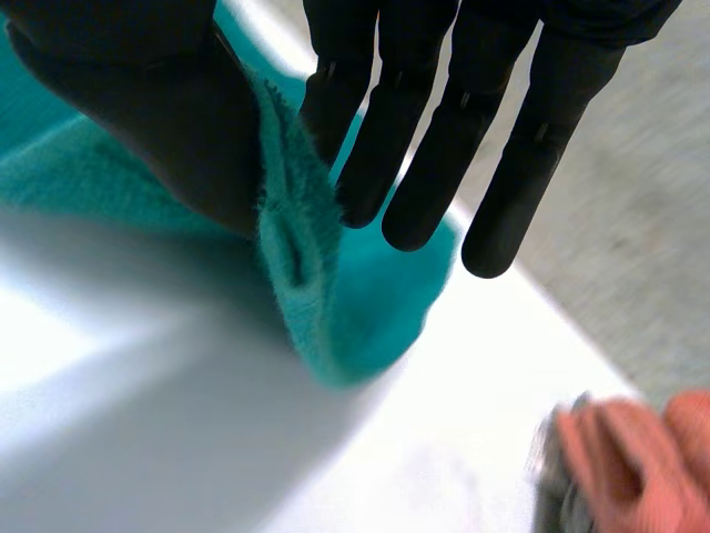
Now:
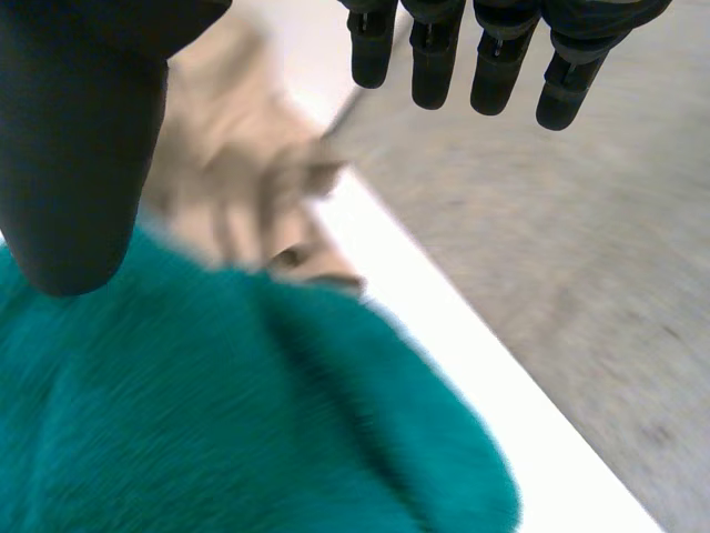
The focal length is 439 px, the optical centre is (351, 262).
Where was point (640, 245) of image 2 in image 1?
out of view
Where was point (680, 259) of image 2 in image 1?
out of view
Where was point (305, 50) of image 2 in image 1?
out of view
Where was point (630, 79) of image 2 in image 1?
out of view
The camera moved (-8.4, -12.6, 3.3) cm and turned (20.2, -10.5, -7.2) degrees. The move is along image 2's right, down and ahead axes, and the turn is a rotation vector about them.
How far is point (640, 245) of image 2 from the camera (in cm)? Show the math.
Same point in image 1: out of view, so can't triangulate
Depth ≈ 55.5 cm
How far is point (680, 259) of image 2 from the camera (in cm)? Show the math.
Same point in image 1: out of view, so can't triangulate
Depth ≈ 52.5 cm
